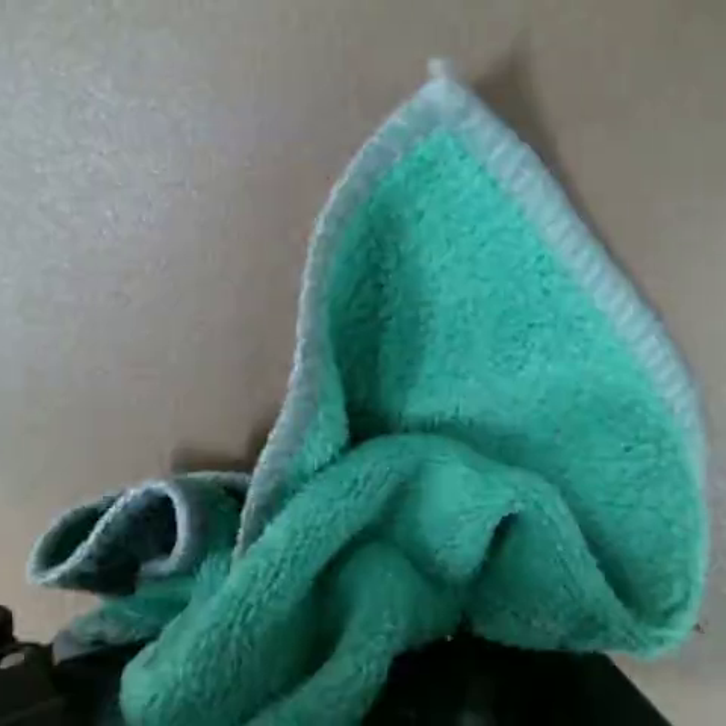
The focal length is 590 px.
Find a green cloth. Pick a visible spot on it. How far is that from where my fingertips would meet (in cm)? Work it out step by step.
Where the fingertips would meet: at (284, 570), depth ≈ 15.6 cm
Green cloth: at (481, 462), depth ≈ 9.0 cm
Ahead = object depth - fingertip depth = 9.0 - 15.6 = -6.6 cm
Right of the fingertips ≈ 3.4 cm
Down from the fingertips ≈ -4.0 cm
Total distance = sqrt(ahead^2 + right^2 + down^2) = sqrt((-6.6)^2 + 3.4^2 + (-4.0)^2) = 8.4 cm
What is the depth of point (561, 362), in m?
0.087
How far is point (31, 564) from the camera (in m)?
0.129
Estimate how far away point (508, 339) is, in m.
0.088
